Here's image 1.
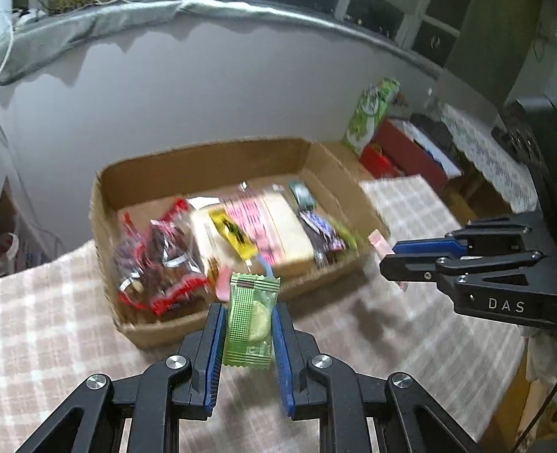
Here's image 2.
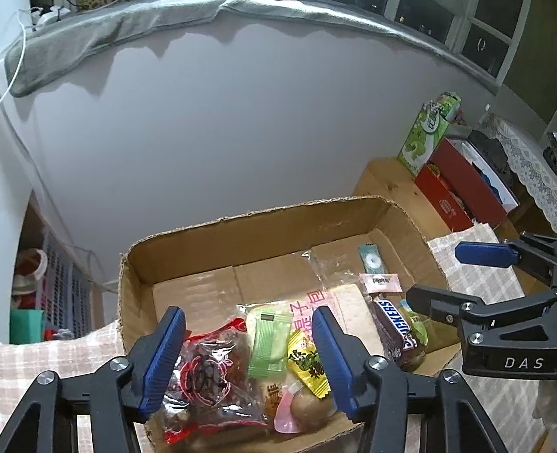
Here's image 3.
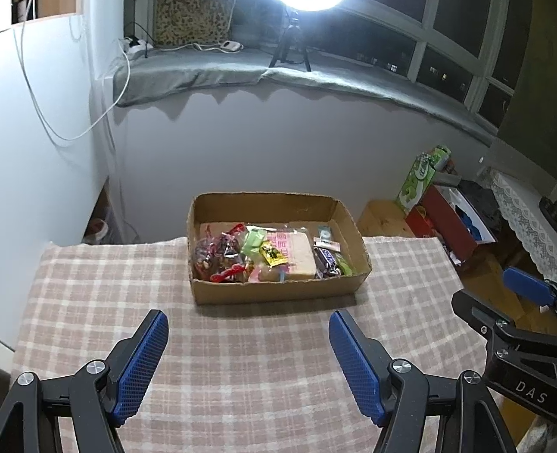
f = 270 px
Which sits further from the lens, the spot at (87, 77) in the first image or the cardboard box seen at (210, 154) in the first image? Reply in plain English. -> That would be the spot at (87, 77) in the first image.
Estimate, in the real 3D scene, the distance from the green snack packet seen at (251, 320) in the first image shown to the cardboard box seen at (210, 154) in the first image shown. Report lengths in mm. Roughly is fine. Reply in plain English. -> The distance is about 209mm.
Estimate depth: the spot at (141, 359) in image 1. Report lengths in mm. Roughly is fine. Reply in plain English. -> 176mm, roughly.
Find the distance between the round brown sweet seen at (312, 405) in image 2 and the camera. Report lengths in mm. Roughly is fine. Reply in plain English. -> 145mm, roughly.
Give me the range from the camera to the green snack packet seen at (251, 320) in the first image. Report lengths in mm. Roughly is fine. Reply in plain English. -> Roughly 118mm from the viewpoint.
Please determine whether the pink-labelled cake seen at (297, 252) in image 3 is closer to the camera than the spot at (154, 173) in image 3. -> yes
